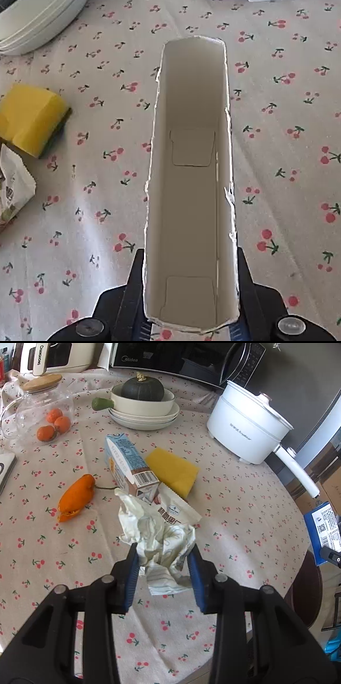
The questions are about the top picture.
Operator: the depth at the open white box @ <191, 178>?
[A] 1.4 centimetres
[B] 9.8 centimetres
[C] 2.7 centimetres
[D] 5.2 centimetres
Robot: B
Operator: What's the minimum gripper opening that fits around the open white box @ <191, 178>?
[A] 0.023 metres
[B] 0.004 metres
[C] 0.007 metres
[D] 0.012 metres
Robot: A
